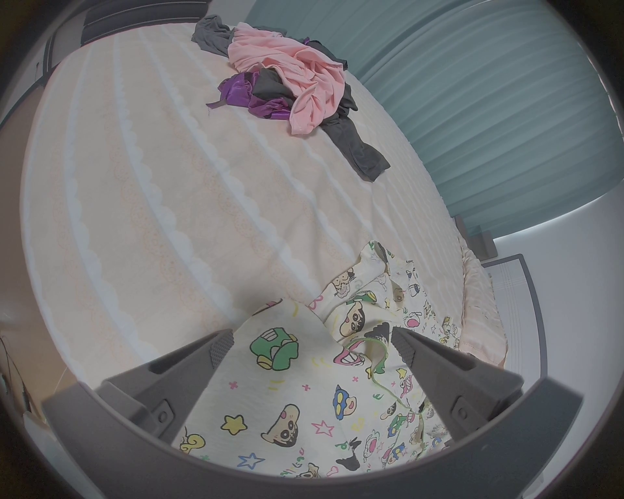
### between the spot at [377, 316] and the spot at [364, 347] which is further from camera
The spot at [377, 316].

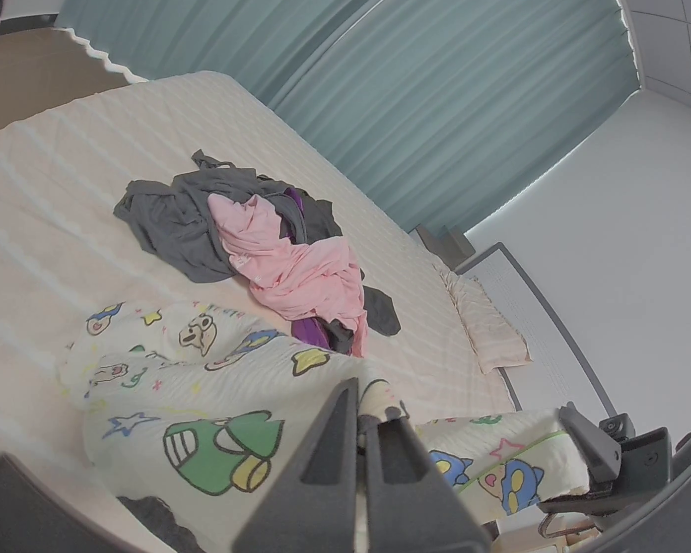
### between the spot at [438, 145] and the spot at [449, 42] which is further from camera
The spot at [438, 145].

